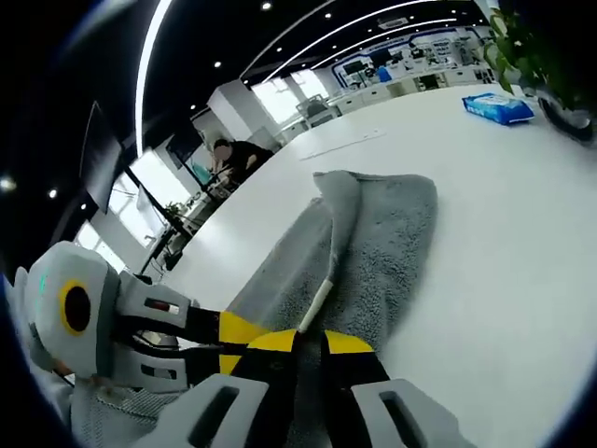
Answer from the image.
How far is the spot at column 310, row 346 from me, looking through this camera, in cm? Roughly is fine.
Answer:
roughly 11 centimetres
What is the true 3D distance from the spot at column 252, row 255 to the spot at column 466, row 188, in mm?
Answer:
roughly 318 millimetres
